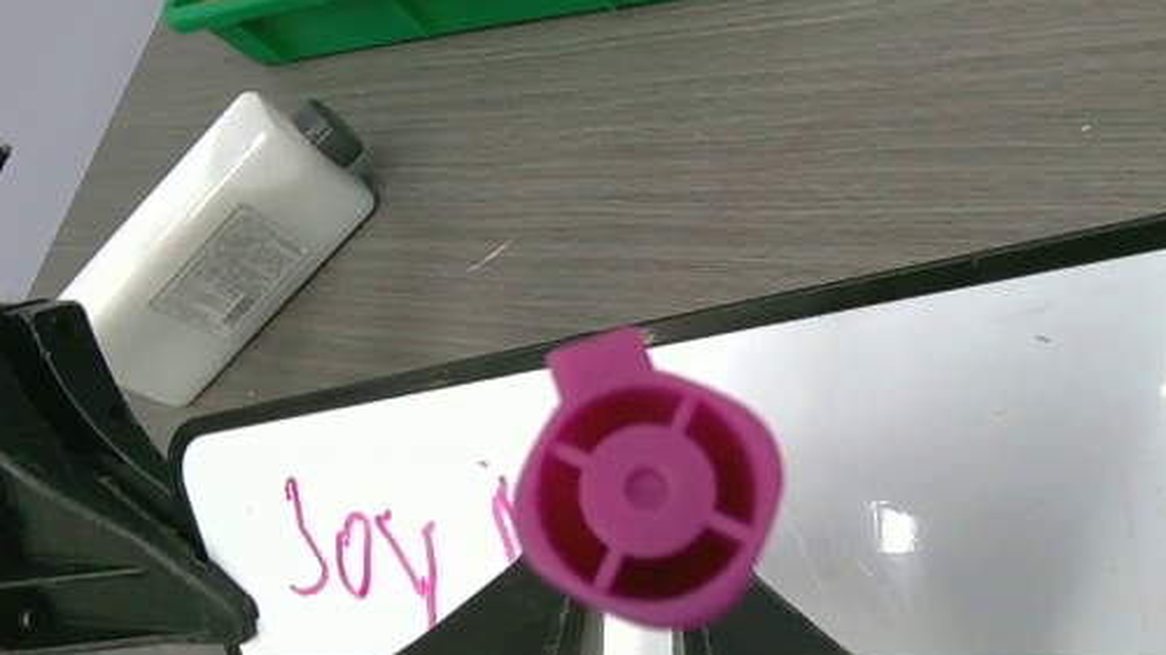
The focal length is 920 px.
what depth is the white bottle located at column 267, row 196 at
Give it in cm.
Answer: ~44.0 cm
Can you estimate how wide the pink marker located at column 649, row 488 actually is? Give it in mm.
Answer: ~17 mm
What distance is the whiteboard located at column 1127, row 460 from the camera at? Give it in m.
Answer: ~0.154 m
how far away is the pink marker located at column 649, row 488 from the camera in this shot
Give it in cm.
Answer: ~6.5 cm
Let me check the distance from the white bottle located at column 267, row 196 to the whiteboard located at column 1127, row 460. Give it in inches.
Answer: ~16.0 in
